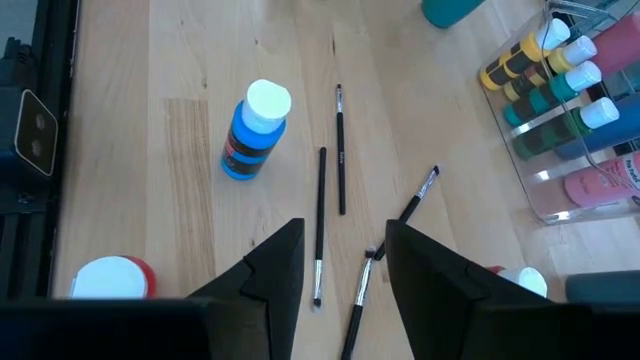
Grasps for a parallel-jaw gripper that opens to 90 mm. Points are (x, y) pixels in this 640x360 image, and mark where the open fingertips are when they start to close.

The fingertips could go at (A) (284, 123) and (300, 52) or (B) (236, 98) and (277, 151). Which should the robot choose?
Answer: B

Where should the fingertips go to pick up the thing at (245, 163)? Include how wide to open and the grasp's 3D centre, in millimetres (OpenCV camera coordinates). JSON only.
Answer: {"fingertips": [[217, 108], [295, 144]], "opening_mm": 55, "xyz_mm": [-40, -34, 214]}

